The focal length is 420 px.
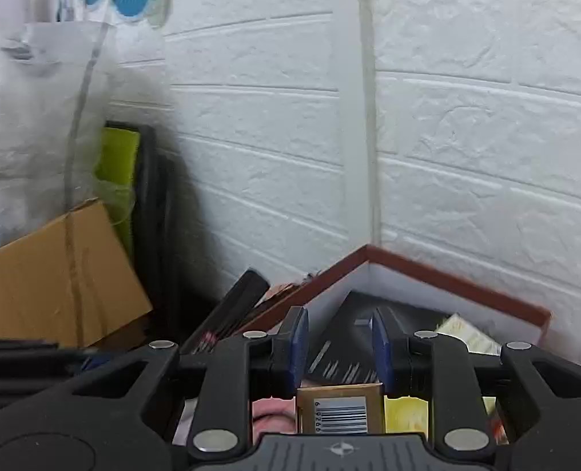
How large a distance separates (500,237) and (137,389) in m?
0.324

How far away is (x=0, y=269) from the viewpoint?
1.485 ft

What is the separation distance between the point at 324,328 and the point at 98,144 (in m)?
0.483

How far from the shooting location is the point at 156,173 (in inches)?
23.91

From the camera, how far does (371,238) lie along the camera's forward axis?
1.383ft

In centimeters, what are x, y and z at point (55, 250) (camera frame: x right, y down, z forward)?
(-31.0, 2.2, 50.3)

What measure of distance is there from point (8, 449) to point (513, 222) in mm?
345

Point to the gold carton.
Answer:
(339, 407)

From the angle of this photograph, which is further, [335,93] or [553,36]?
[335,93]

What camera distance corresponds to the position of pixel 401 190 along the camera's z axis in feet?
1.256

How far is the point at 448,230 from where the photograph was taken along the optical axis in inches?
14.23

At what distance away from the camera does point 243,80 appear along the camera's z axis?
481 mm

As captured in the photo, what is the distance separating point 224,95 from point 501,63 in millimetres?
352

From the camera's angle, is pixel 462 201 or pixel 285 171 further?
pixel 285 171

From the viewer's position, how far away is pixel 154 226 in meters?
0.614

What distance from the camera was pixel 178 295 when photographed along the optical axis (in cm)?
66.5

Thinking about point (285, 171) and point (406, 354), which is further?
point (285, 171)

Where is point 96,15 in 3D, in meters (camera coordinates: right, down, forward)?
(-0.414, -0.440, 0.734)
